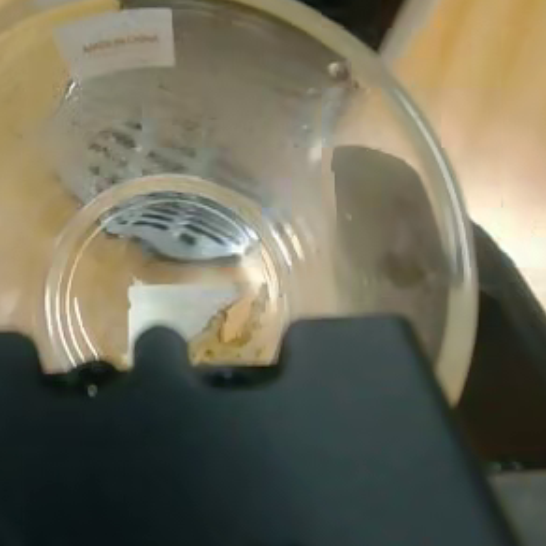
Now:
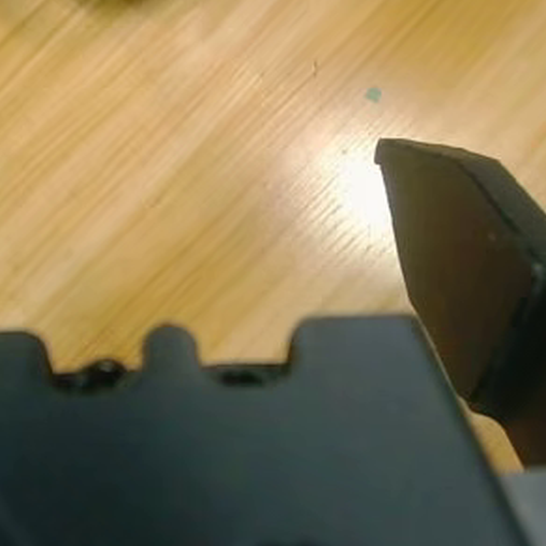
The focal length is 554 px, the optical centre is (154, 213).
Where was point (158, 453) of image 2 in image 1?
on the gripper
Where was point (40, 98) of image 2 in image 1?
hidden
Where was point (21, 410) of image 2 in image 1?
on the gripper
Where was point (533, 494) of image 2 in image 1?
on the gripper
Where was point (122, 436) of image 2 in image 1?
on the gripper
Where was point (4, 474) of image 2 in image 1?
on the gripper
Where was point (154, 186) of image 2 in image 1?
out of view
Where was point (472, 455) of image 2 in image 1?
on the gripper
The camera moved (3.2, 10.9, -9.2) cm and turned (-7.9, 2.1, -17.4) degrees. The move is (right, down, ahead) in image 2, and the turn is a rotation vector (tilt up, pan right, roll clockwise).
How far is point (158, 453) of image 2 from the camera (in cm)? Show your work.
Same point in image 1: it moves with the camera, so can't triangulate
Depth by eye ≈ 4.7 cm
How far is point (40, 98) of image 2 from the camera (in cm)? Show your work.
Same point in image 1: hidden, so can't triangulate
Depth by eye ≈ 28.2 cm
